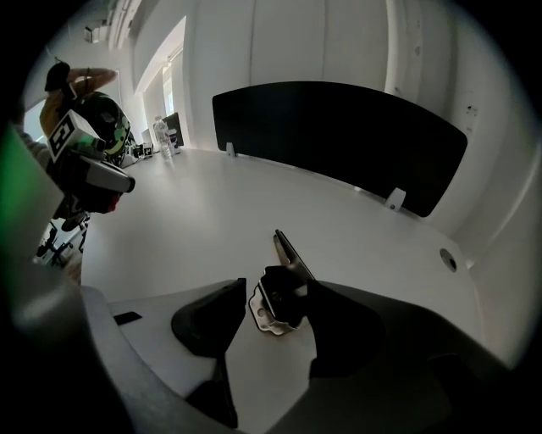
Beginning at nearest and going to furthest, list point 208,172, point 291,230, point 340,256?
point 340,256 < point 291,230 < point 208,172

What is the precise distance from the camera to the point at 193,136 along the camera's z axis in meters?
0.699

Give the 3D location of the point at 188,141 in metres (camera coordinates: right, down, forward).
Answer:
(-0.611, -0.554, 0.746)

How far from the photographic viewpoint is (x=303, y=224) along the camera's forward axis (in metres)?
0.225

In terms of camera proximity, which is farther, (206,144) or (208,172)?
(206,144)

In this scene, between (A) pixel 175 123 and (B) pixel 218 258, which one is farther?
(A) pixel 175 123

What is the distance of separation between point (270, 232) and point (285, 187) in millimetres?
156

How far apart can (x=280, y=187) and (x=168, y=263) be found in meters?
0.281

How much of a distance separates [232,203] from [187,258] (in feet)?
0.458

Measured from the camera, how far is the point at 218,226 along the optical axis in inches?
8.46

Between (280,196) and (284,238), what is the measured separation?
133 millimetres

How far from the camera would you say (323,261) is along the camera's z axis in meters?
0.169

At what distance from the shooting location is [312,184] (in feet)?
1.125

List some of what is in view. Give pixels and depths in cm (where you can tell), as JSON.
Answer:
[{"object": "bottle", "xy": [162, 133]}, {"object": "pale notched plate", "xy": [263, 315]}, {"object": "black divider panel", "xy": [338, 135], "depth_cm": 26.9}]

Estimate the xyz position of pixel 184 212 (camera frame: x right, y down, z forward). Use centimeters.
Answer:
(-18.9, -1.2, 24.1)

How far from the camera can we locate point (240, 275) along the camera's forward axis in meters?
0.152

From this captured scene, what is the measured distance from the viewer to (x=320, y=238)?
201mm

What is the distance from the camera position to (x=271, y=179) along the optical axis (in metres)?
0.353
